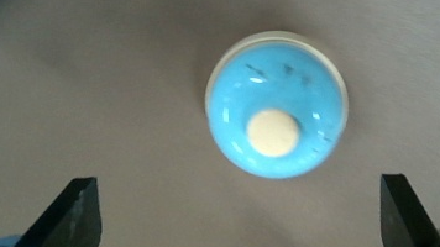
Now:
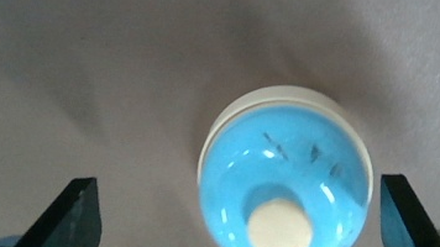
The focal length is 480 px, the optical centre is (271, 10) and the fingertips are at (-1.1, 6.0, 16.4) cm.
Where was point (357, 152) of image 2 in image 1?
[325, 67]
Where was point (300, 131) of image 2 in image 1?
[275, 58]
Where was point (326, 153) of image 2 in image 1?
[297, 69]
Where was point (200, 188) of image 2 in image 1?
[209, 119]
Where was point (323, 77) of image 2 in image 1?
[289, 19]
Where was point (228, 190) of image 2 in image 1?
[228, 114]
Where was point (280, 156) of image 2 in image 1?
[262, 78]
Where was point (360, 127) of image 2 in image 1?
[328, 51]
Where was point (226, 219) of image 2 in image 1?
[231, 135]
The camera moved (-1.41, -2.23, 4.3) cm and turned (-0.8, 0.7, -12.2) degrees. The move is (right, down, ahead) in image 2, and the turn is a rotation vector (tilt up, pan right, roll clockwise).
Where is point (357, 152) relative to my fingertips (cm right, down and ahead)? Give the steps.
In image 1: (325, 67)
Lens distortion: small
Corrected for the turn = (325, 67) rotated by (0.8, -0.7, 12.2) degrees = (307, 70)
Shift in y = 70 - 152 = -82 px
Pixels from centre = 70 - 10 = 60 px
Depth = (focal length × move down - pixels from centre × move ahead) / shift = (480 × (-2.23) - 60 × 4.3) / (-82) = (-1070.4 - 258) / (-82) = -1328.4 / (-82) = 16.2 cm
Right of the camera = (x - centre x) × depth / focal length = (357 - 271) × 16.2 / 480 = 2.9 cm
Down from the camera = (y - centre y) × depth / focal length = (152 - 10) × 16.2 / 480 = 4.8 cm
From the fingertips = (right, down, depth) - fingertips = (2.9, 4.8, 16.2) - (-1.1, 6.0, 16.4) = (4.0, -1.2, -0.2) cm
If I closed now, would that point be between the fingertips? maybe
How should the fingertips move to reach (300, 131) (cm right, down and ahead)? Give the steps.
In image 1: (275, 58)
Lens distortion: small
Corrected for the turn = (275, 58) rotated by (0.8, -0.7, 12.2) degrees = (260, 50)
Shift in y = 50 - 131 = -81 px
Pixels from centre = 50 - 10 = 40 px
Depth = (focal length × move down - pixels from centre × move ahead) / shift = (480 × (-2.23) - 40 × 4.3) / (-81) = (-1070.4 - 172) / (-81) = -1242.4 / (-81) = 15.3 cm
Right of the camera = (x - centre x) × depth / focal length = (300 - 271) × 15.3 / 480 = 0.9 cm
Down from the camera = (y - centre y) × depth / focal length = (131 - 10) × 15.3 / 480 = 3.9 cm
From the fingertips = (right, down, depth) - fingertips = (0.9, 3.9, 15.3) - (-1.1, 6.0, 16.4) = (2.0, -2.1, -1.1) cm
If I closed now, would that point be between the fingertips? no
